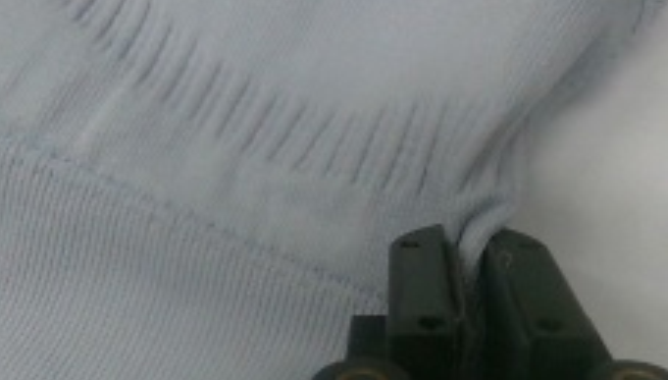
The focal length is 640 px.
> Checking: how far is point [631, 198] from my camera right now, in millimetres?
128 mm.
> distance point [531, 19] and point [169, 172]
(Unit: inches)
3.0 in.
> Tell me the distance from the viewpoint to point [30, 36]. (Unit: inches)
6.6 in.
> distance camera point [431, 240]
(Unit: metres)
0.097 m.
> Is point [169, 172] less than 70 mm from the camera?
No.
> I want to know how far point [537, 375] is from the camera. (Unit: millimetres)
71 mm.
